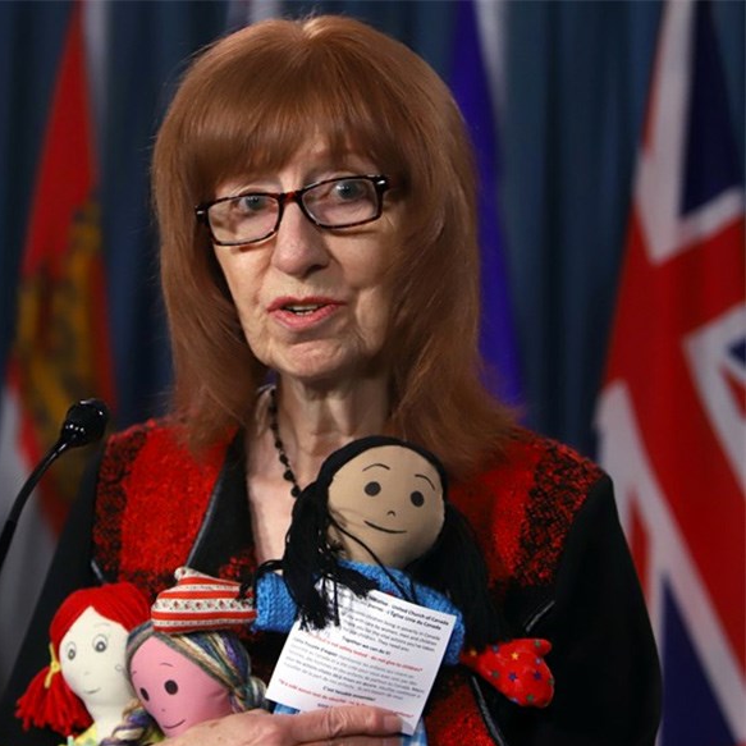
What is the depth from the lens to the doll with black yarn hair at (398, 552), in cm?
233.4
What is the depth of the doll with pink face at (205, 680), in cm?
233.0
